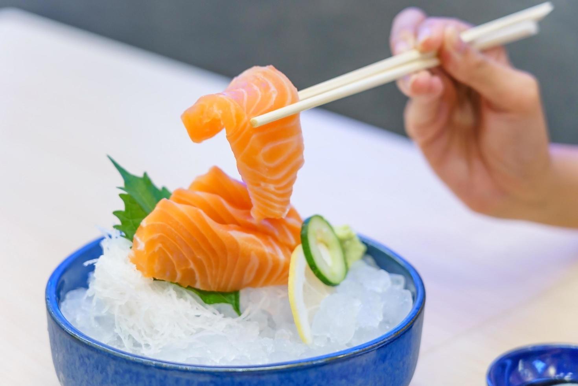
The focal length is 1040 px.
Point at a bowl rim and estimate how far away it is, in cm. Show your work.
Pixel: (242, 368)
Opposite edges: (59, 324), (412, 324)
Size in pixels = 412 - 59 = 353 px
Actual size ≈ 13.4 cm
Depth = focal length · actual size / size in pixels = 1040 · 13.4 / 353 = 39.5 cm
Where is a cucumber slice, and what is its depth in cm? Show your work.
Pixel: (323, 250)
Opposite edges: (310, 217), (336, 284)
Size in pixels = √((336 - 310)² + (284 - 217)²) = 72 px
Actual size ≈ 3.1 cm
Depth = focal length · actual size / size in pixels = 1040 · 3.1 / 72 = 44.8 cm
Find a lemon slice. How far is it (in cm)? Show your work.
Pixel: (304, 294)
Opposite edges: (300, 245), (308, 344)
Size in pixels = √((308 - 300)² + (344 - 245)²) = 99 px
Actual size ≈ 4.1 cm
Depth = focal length · actual size / size in pixels = 1040 · 4.1 / 99 = 43.1 cm
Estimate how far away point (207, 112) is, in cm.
41.1
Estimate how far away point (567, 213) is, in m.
0.658
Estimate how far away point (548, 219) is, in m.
0.656
